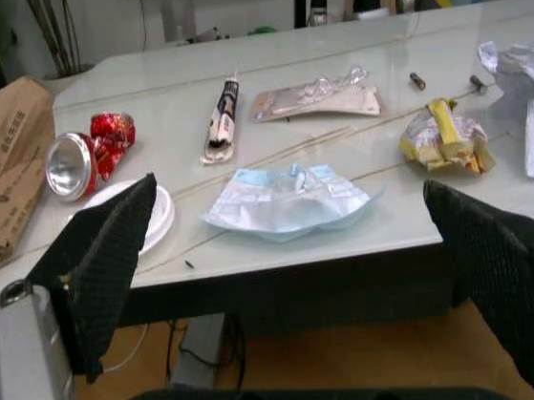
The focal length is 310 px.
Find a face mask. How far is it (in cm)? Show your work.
Pixel: (276, 206)
Endpoints: (211, 208), (369, 197)
Span in pixels = sqrt((369 - 211)^2 + (208 - 197)^2) = 158 px
Real span ≈ 14.3 cm
Distance from the camera = focal length * real span / span in pixels = 310 * 14.3 / 158 = 28.1 cm
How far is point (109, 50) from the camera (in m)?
2.484
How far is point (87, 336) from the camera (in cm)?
7.3
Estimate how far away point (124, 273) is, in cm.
9.2
